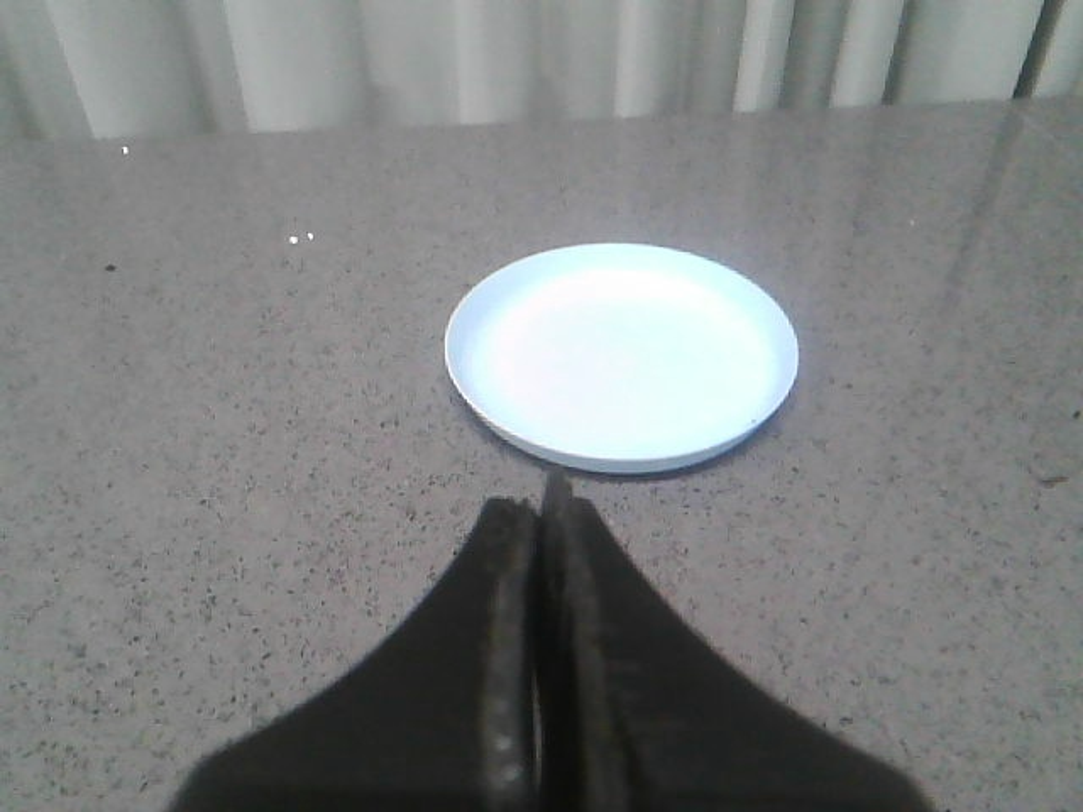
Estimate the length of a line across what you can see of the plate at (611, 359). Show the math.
True size ≈ 18.0 cm
Edge pixels: (445, 358), (797, 358)
Size in the image = 797 - 445 = 352 px
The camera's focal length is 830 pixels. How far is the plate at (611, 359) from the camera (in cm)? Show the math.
Distance from the camera = focal length · true size / size in the image = 830 · 18.0 / 352 = 42.4 cm
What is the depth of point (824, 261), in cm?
52.5
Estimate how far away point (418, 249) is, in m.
0.551
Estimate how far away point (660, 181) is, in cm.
61.6
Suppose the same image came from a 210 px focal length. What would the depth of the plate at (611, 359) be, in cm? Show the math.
Distance from the camera = focal length · true size / size in the image = 210 · 18.0 / 352 = 10.7 cm
